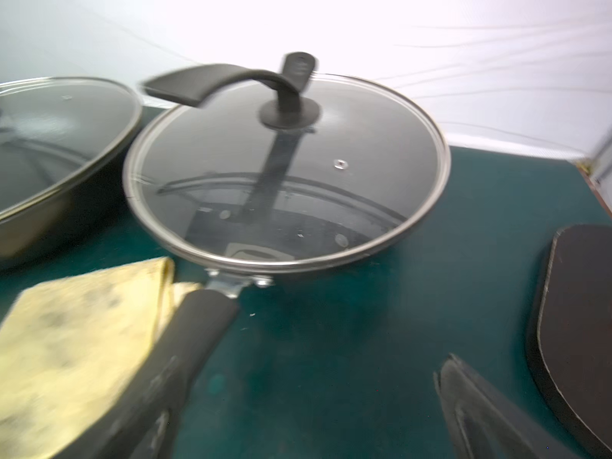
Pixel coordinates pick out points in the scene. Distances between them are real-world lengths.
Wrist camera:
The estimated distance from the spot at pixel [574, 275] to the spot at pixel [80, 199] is 46.4 cm.
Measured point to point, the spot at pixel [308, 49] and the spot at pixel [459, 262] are 35.7 cm apart.
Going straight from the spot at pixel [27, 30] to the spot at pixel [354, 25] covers 63.7 cm.
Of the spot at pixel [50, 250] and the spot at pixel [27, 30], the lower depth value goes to the spot at pixel [50, 250].
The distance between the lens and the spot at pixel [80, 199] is 24.2 cm.
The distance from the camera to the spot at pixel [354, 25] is 36.4 cm.
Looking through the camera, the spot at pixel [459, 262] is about 27.1 cm away.
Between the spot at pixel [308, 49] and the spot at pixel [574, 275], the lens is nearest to the spot at pixel [574, 275].
